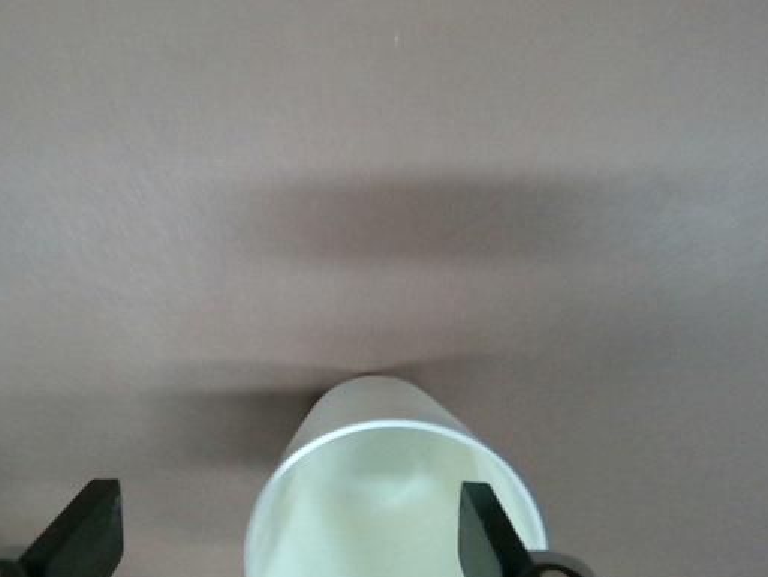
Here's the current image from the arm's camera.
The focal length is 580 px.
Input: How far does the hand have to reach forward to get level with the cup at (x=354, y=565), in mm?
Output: roughly 23 millimetres
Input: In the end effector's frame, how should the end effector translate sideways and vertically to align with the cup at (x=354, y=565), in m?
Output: 0.019 metres to the right; 0.029 metres down
